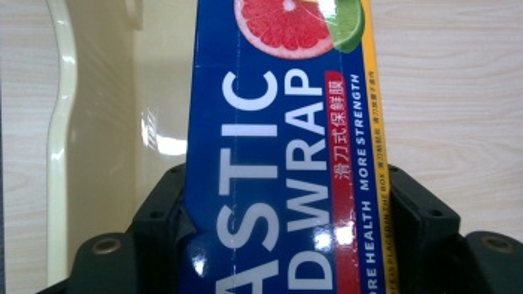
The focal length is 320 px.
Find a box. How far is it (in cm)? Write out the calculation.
Location: (288, 270)
Endpoints: (186, 164), (386, 164)
Span in the image = 386 − 186 = 200 px
Real span ≈ 5.3 cm
Distance = focal length × real span / span in the image = 320 × 5.3 / 200 = 8.5 cm
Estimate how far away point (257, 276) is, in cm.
7.8
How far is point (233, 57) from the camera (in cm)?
9.4
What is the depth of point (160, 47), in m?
0.338
